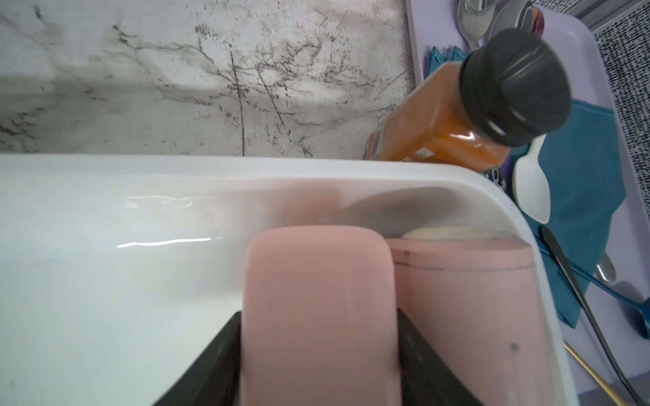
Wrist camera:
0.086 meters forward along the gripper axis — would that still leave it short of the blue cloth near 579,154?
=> yes
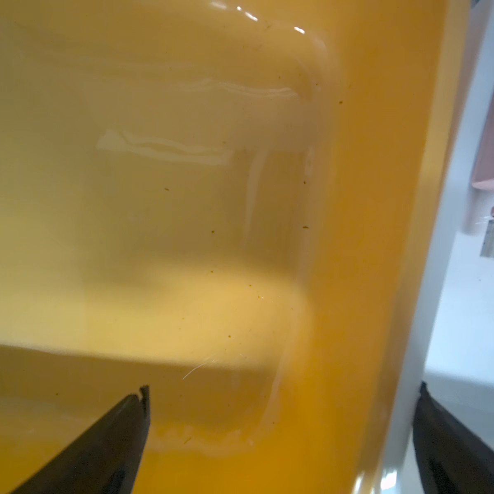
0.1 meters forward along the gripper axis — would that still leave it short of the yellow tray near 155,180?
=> no
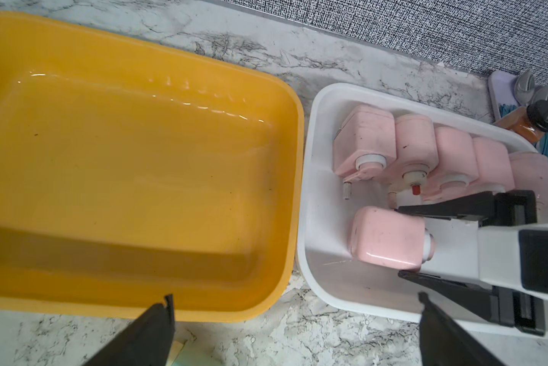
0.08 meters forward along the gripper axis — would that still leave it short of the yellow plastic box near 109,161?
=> yes
